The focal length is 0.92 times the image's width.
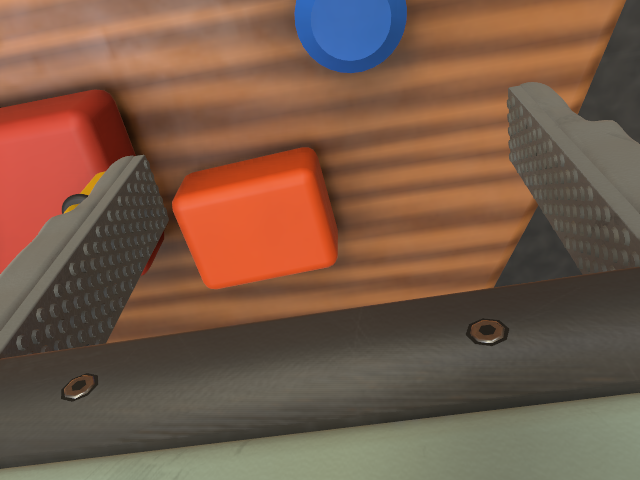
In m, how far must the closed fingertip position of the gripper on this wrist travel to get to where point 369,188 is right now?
0.206

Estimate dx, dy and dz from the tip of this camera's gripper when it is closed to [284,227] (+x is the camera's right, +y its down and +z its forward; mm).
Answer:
(-23, 18, 172)

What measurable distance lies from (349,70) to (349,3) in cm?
3.4

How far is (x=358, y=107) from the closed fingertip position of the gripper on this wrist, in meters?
0.186

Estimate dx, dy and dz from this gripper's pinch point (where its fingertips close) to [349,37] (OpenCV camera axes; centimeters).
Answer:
(1.2, -7.5, 10.9)

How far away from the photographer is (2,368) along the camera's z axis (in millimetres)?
81

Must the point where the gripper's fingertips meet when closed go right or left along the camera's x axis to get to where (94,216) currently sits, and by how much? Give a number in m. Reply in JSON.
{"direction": "left", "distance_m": 0.059}

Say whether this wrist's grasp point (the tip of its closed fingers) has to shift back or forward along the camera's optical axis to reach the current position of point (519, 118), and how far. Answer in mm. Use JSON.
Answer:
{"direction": "back", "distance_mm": 21}

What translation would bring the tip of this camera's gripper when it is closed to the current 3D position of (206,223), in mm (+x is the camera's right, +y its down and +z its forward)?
(-70, 16, 171)

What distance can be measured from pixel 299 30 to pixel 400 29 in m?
0.051

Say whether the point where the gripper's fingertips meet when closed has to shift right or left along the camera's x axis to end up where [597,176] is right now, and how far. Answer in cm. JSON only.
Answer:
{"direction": "right", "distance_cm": 5.2}

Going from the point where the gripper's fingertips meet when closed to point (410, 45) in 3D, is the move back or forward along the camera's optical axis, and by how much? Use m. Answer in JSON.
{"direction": "forward", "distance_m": 0.157}

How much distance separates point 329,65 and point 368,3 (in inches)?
1.44

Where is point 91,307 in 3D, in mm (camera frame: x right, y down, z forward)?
(-53, 16, 139)

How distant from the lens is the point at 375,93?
0.356 metres

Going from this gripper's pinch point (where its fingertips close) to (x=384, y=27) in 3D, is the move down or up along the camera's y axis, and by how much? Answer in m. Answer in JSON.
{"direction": "up", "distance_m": 0.078}

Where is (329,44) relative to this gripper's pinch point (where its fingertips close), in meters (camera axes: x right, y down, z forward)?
(0.003, -0.072, 0.111)

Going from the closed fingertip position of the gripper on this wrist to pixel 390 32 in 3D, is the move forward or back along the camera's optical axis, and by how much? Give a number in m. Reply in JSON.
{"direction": "forward", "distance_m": 0.108}

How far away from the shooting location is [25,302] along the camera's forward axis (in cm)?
11.9

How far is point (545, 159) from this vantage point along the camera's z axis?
0.470ft
